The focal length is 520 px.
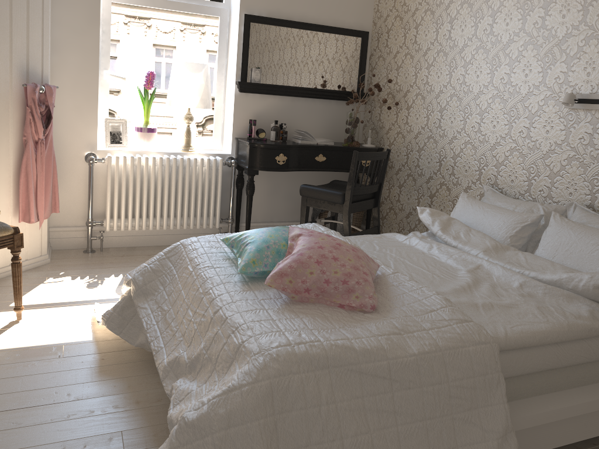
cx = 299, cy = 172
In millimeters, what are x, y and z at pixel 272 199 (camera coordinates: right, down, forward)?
(-217, 211, 4114)

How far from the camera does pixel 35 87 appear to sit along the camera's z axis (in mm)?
2947

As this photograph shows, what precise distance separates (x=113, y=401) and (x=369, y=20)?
3.37m

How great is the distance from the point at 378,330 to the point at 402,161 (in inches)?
97.8

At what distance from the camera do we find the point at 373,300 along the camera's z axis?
1.58 meters

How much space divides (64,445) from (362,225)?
9.75 feet

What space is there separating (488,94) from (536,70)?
35 cm

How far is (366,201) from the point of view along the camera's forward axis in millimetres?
3429

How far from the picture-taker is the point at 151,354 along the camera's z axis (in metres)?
2.23

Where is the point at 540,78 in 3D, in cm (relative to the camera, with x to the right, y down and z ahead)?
(125, -49, 268)

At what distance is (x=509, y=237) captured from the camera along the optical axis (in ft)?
7.93

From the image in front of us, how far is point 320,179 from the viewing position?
4258 mm

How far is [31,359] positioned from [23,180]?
1.22 meters

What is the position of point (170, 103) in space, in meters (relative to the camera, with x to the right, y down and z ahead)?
(-0.93, -0.50, 3.70)

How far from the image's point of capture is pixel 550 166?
8.60 feet

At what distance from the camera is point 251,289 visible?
172 cm

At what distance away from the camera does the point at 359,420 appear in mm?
1277

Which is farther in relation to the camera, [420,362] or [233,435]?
[420,362]

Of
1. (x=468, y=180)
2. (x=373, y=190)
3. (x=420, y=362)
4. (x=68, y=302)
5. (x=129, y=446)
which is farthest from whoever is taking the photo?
(x=373, y=190)

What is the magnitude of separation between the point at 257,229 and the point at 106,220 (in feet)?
6.25

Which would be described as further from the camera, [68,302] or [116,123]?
[116,123]

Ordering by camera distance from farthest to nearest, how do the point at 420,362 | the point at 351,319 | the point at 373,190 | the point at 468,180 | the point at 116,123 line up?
1. the point at 116,123
2. the point at 373,190
3. the point at 468,180
4. the point at 351,319
5. the point at 420,362

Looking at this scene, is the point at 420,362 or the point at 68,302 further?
the point at 68,302
